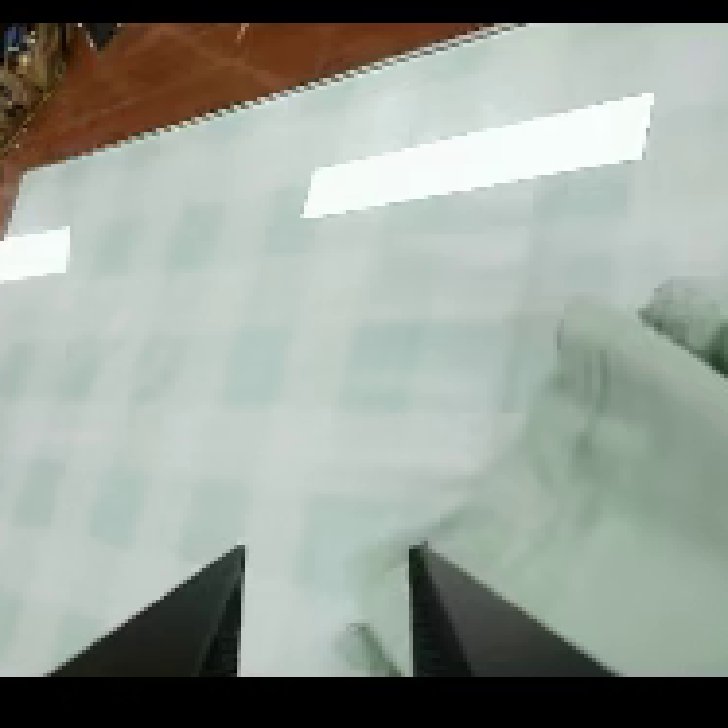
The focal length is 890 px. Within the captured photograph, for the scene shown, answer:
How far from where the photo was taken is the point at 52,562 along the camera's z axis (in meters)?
0.476

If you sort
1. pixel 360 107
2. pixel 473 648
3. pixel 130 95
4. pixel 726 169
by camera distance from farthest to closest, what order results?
1. pixel 130 95
2. pixel 360 107
3. pixel 726 169
4. pixel 473 648

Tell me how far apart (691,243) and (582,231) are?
1.65 inches

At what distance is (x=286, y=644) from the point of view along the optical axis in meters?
0.353

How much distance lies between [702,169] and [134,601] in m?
0.308

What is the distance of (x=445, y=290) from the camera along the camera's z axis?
36.6 centimetres

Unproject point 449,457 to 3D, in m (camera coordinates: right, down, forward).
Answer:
(0.032, 0.035, 0.335)

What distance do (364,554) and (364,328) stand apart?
99 millimetres

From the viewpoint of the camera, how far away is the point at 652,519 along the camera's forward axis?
28.2 centimetres

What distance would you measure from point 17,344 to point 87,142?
157 millimetres

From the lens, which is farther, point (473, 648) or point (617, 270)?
point (617, 270)

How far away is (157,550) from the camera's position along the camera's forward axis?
424 millimetres

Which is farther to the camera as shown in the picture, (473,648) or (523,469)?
(523,469)

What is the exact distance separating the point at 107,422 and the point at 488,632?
37.6cm

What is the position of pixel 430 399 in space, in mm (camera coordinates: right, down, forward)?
(26, 14, 350)

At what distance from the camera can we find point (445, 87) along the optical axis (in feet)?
1.339

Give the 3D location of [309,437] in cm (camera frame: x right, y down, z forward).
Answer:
(-2.4, 3.2, 38.4)

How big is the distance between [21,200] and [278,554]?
0.427 m

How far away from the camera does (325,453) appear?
37.5cm

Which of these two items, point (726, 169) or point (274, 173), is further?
point (274, 173)

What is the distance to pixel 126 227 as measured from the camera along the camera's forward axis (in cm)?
55.1

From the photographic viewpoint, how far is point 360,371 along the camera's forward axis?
1.246 ft

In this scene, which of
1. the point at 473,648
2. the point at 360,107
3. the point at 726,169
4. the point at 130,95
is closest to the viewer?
the point at 473,648
